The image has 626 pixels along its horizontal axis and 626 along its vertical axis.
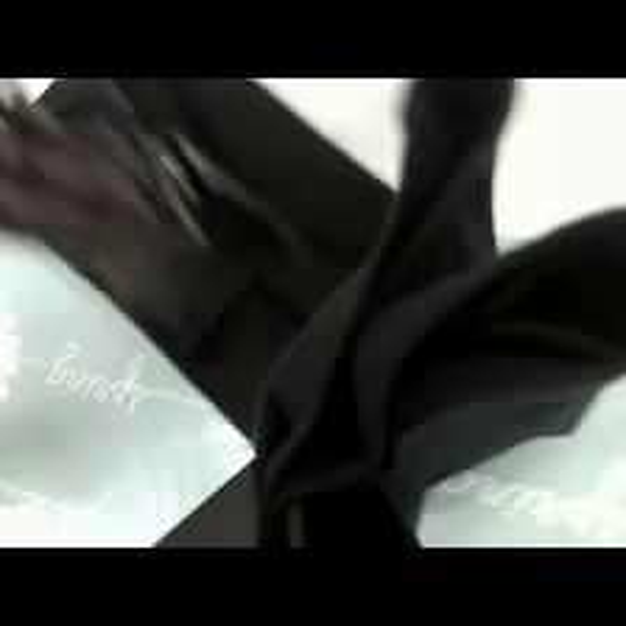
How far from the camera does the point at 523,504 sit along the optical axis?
35.8 centimetres

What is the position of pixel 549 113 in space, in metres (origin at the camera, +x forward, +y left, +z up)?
(0.338, -0.146, 0.123)

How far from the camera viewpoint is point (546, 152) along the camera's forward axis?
34.0 centimetres

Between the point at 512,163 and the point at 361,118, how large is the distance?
9.1cm

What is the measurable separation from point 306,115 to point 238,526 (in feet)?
1.041

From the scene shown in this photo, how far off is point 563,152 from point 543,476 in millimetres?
174

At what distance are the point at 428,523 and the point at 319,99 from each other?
0.869ft

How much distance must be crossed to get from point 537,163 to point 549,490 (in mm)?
177

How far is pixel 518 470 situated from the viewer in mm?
358

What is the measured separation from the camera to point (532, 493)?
14.00 inches

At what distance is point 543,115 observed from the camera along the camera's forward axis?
33.9 centimetres

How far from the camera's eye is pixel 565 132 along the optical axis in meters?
0.335

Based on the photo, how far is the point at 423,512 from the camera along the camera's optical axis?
1.260 feet

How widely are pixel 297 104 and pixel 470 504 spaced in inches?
10.39

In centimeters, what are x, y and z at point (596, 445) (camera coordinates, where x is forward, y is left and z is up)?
(34.0, -17.2, -5.2)

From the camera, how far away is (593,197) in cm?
33.0

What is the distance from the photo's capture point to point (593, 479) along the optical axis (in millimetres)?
341

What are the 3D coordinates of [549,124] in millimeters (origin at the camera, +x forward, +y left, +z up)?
(338, -146, 118)
